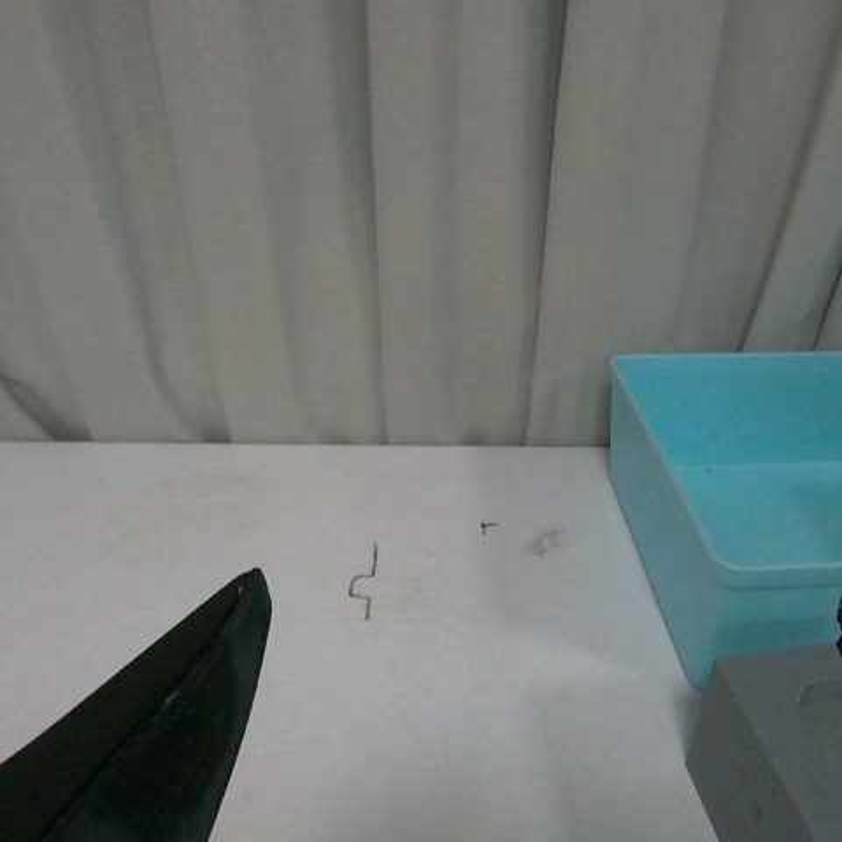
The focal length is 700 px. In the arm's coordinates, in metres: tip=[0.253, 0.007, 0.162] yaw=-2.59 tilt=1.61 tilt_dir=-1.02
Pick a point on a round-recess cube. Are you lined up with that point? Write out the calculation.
Round-recess cube: at (784, 755)
Where the gripper would land if lowered vertically: below the picture
Error right in the picture ≈ 0.118 m
Error up in the picture ≈ 0.101 m
Picture right, in the arm's axes = (cos(yaw), sin(yaw)) = (cos(-2.59), sin(-2.59)) = (-0.852, -0.524)
Picture up, in the arm's axes = (-sin(yaw), cos(yaw)) = (0.524, -0.852)
Move = error right × picture right + error up × picture up = 0.118 × (-0.852, -0.524) + 0.101 × (0.524, -0.852) = (-0.048, -0.148) m
New position = tip + move = (0.253, 0.007) + (-0.048, -0.148) = (0.205, -0.141) m
Length of the move = √((-0.048)² + (-0.148)²) = 0.156 m
Lined up (within 0.02 m)? 0.156 ≥ 0.02, so no
